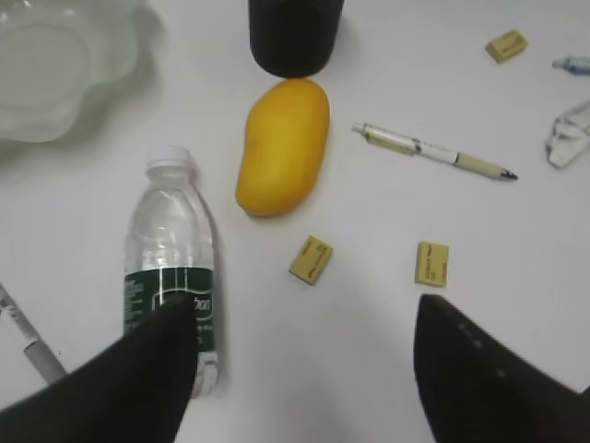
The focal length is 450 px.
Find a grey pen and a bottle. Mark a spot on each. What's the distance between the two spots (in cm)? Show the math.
Grey pen: pixel (35, 350), depth ≈ 31.1 cm
Bottle: pixel (169, 245), depth ≈ 28.8 cm
Gap in the image plane ≈ 12.1 cm
Depth gap = 31.1 - 28.8 = 2.3 cm
Total distance = √(gap in the image plane² + depth gap²) = √(12.1² + 2.3²) = 12.3 cm
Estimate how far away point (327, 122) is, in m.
0.350
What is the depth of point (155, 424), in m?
0.091
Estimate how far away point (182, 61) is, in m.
0.394
